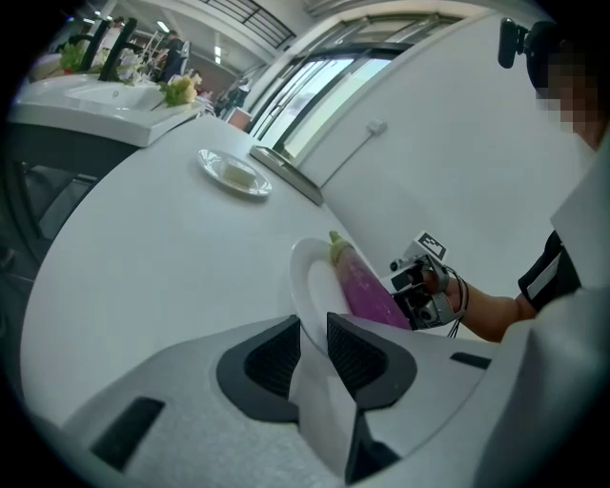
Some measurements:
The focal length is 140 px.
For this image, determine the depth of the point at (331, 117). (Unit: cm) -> about 82.3 cm
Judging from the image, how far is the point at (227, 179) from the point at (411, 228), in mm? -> about 671 mm
